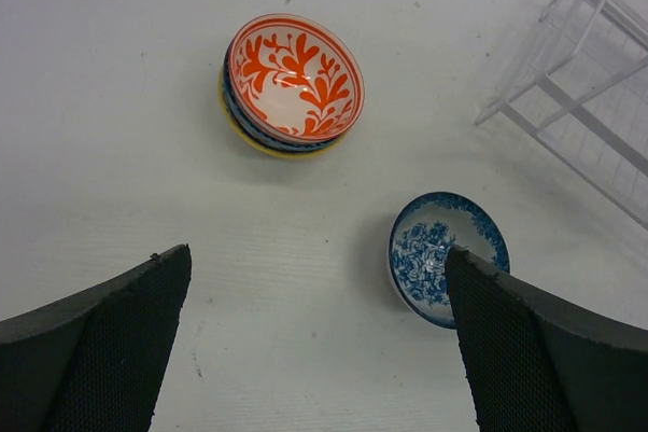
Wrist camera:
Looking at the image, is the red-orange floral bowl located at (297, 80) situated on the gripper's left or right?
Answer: left
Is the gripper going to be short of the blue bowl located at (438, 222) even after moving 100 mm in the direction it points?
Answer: Yes
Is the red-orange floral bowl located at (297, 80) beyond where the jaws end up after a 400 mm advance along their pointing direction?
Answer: No
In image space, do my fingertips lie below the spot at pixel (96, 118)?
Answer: Yes
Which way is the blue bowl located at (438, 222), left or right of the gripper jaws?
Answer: right
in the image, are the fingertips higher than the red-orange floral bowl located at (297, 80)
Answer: No
